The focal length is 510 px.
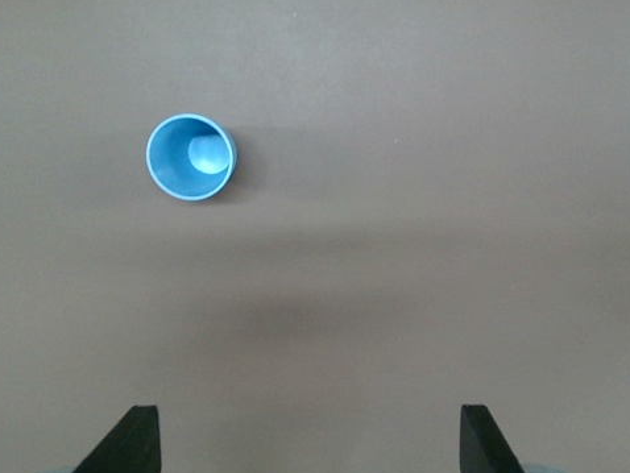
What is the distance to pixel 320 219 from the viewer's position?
0.592 meters

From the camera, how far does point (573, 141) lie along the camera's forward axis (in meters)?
0.574

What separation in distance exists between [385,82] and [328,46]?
0.238 ft

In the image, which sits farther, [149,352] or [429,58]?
[149,352]

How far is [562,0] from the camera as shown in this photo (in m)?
0.536

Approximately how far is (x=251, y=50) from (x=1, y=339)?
444 millimetres

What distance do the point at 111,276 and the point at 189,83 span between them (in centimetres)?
23.8

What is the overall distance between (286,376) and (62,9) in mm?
478

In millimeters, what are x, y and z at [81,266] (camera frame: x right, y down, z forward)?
(-268, 35, 601)

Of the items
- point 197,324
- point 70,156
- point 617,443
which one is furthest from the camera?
point 617,443

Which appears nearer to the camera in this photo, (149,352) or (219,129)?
(219,129)

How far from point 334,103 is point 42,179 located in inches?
13.06

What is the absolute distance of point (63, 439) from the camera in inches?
25.75

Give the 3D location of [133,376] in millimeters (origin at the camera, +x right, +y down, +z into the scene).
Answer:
(-219, 170, 636)

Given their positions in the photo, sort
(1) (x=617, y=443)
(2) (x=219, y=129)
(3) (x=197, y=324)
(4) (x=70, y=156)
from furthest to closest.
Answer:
(1) (x=617, y=443), (3) (x=197, y=324), (4) (x=70, y=156), (2) (x=219, y=129)

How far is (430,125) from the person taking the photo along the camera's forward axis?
1.862ft

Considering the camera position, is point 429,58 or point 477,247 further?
point 477,247

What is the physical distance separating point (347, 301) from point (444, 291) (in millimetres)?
119

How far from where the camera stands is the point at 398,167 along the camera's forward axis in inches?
22.80

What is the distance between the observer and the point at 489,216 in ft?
1.950

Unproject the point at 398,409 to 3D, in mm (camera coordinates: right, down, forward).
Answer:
(108, 221, 654)

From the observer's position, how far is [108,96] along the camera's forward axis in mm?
555

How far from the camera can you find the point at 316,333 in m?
0.627
